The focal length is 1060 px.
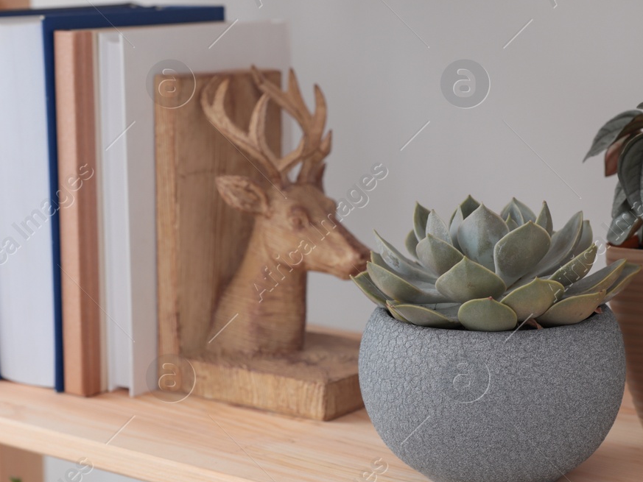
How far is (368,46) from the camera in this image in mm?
925

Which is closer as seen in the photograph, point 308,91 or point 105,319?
point 105,319

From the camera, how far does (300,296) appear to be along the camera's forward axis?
2.47ft

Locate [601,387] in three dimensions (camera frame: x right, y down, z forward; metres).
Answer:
(0.14, 0.08, 0.55)

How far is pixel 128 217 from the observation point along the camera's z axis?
28.4 inches

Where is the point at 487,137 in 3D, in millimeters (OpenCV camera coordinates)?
(136, -85, 870)

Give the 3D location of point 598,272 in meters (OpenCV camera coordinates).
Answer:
(0.15, 0.02, 0.56)

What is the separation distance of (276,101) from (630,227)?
0.27m

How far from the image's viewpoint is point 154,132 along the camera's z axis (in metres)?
0.73

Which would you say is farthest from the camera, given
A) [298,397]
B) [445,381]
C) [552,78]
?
[552,78]

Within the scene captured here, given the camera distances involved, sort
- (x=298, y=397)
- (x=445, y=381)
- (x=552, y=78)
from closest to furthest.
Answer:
1. (x=445, y=381)
2. (x=298, y=397)
3. (x=552, y=78)

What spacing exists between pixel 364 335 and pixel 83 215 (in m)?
0.25

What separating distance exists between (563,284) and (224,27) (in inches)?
13.1

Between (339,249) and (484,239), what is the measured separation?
0.17 metres

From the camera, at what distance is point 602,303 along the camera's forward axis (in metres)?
0.56

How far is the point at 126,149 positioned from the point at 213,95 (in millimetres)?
73

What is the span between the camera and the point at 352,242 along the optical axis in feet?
2.32

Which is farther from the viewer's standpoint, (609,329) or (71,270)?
(71,270)

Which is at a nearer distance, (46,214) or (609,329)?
(609,329)

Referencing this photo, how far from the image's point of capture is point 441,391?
21.0 inches

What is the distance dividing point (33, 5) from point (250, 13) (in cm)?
31

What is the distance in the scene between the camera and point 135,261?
73 centimetres

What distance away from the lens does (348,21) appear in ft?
3.06
